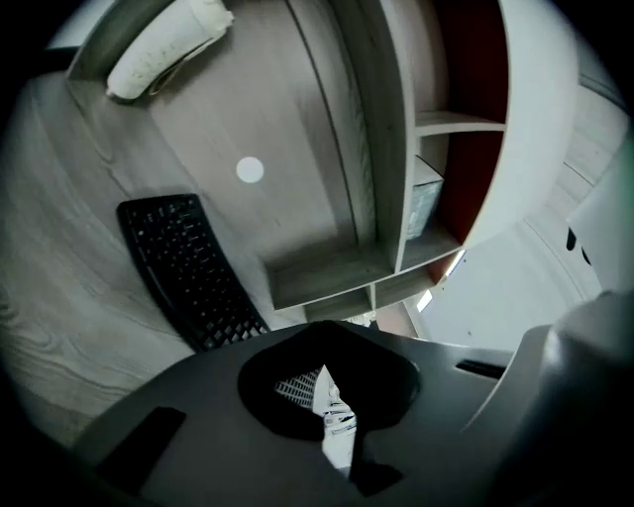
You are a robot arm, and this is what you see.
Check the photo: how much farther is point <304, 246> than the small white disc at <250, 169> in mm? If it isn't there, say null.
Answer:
166 millimetres
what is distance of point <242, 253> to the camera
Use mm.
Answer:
344 millimetres
